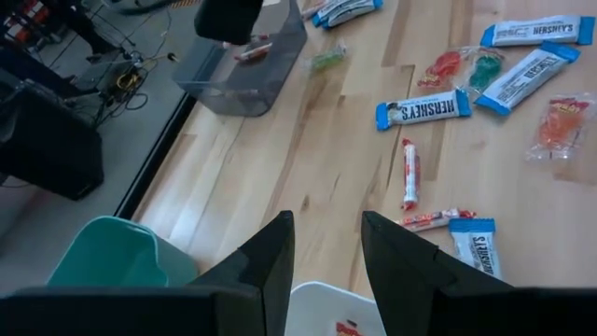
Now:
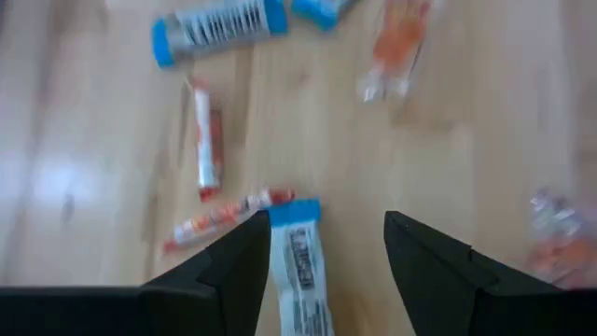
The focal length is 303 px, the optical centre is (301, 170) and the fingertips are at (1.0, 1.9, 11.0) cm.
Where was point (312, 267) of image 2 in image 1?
[490, 260]
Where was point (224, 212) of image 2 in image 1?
[423, 217]
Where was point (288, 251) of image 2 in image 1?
[472, 247]
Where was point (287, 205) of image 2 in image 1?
[471, 219]
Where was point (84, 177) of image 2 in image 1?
[318, 189]
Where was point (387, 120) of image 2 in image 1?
[550, 176]
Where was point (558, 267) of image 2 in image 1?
out of view
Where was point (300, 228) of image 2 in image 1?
[481, 235]
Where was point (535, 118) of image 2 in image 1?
out of view
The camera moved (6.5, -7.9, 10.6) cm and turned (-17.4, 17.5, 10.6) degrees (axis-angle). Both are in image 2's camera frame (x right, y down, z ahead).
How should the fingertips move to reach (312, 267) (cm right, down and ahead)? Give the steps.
Match in image 1: (490, 260)
Lens distortion: small
With the camera's turn undone = (490, 260) rotated by (17.4, -17.5, -10.6) degrees = (379, 137)
Parallax in y = 137 - 267 = -130 px
Pixels from centre = 137 - 170 = -33 px
Depth = (focal length · move down - pixels from centre · move ahead) / parallax = (303 · (-7.9) - (-33) · 10.6) / (-130) = (-2393.7 - (-349.8)) / (-130) = -2043.9 / (-130) = 15.7 cm
Right of the camera = (x - centre x) · depth / focal length = (312 - 301) · 15.7 / 303 = 0.6 cm
Down from the camera = (y - centre y) · depth / focal length = (267 - 170) · 15.7 / 303 = 5.0 cm
Offset = (right, down, depth) - fingertips = (0.6, 5.0, 15.7) - (1.0, 1.9, 11.0) = (-0.4, 3.1, 4.7) cm
Between the fingers? no
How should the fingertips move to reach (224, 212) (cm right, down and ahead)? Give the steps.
Match in image 1: (423, 217)
Lens distortion: small
With the camera's turn undone = (423, 217) rotated by (17.4, -17.5, -10.6) degrees = (323, 110)
Parallax in y = 110 - 212 = -102 px
Pixels from centre = 110 - 170 = -60 px
Depth = (focal length · move down - pixels from centre · move ahead) / parallax = (303 · (-7.9) - (-60) · 10.6) / (-102) = (-2393.7 - (-636)) / (-102) = -1757.7 / (-102) = 17.2 cm
Right of the camera = (x - centre x) · depth / focal length = (224 - 301) · 17.2 / 303 = -4.4 cm
Down from the camera = (y - centre y) · depth / focal length = (212 - 170) · 17.2 / 303 = 2.4 cm
Offset = (right, down, depth) - fingertips = (-4.4, 2.4, 17.2) - (1.0, 1.9, 11.0) = (-5.4, 0.5, 6.2) cm
Between the fingers? no
